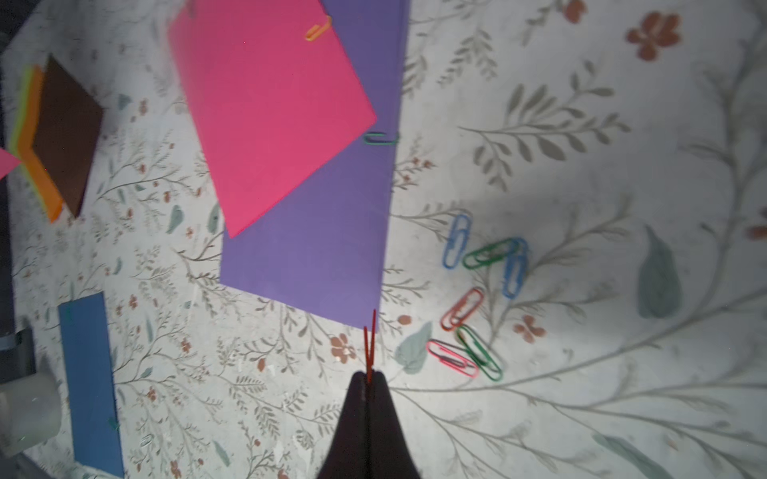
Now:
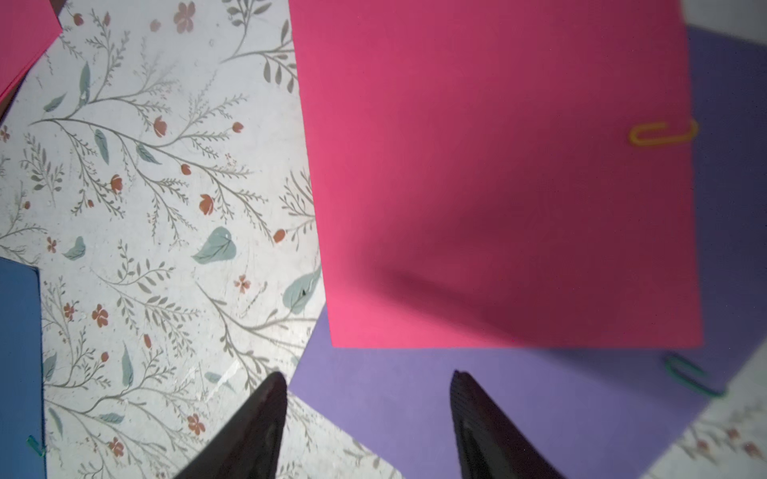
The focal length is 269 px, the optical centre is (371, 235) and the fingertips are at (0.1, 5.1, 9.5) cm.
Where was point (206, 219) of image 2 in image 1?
[168, 205]
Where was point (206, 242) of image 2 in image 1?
[170, 219]
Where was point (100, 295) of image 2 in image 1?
[131, 288]
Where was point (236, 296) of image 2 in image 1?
[188, 242]
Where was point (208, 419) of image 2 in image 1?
[190, 337]
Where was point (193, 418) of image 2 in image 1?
[184, 342]
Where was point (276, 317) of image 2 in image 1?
[207, 242]
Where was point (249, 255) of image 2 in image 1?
[189, 213]
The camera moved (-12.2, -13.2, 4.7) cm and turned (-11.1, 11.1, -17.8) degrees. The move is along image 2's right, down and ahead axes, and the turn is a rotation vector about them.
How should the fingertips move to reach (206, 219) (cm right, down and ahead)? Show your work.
Same point in image 1: (168, 205)
Lens distortion: small
Corrected for the turn = (168, 205) rotated by (11.1, -11.1, 17.8) degrees = (86, 50)
Disparity in y = 50 - 219 = -169 px
Pixels from centre = 50 - 235 = -185 px
Depth = (focal length * move down - pixels from centre * move ahead) / disparity = (269 * (-13.2) - (-185) * 4.7) / (-169) = (-3550.8 - (-869.5)) / (-169) = -2681.3 / (-169) = 15.9 cm
Right of the camera = (x - centre x) * depth / focal length = (206 - 371) * 15.9 / 269 = -9.8 cm
Down from the camera = (y - centre y) * depth / focal length = (219 - 235) * 15.9 / 269 = -0.9 cm
Offset = (right, down, depth) - fingertips = (-9.8, -0.9, 15.9) - (0.1, 5.1, 9.5) = (-9.9, -6.0, 6.4) cm
Is that point where the fingertips would close? no
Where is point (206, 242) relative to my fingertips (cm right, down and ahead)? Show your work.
Same point in image 1: (170, 219)
Lens distortion: small
Corrected for the turn = (170, 219) rotated by (11.1, -11.1, 17.8) degrees = (86, 70)
Disparity in y = 70 - 242 = -172 px
Pixels from centre = 70 - 235 = -165 px
Depth = (focal length * move down - pixels from centre * move ahead) / disparity = (269 * (-13.2) - (-165) * 4.7) / (-172) = (-3550.8 - (-775.5)) / (-172) = -2775.3 / (-172) = 16.1 cm
Right of the camera = (x - centre x) * depth / focal length = (206 - 371) * 16.1 / 269 = -9.9 cm
Down from the camera = (y - centre y) * depth / focal length = (242 - 235) * 16.1 / 269 = 0.4 cm
Offset = (right, down, depth) - fingertips = (-9.9, 0.4, 16.1) - (0.1, 5.1, 9.5) = (-10.0, -4.7, 6.6) cm
Is that point where the fingertips would close? no
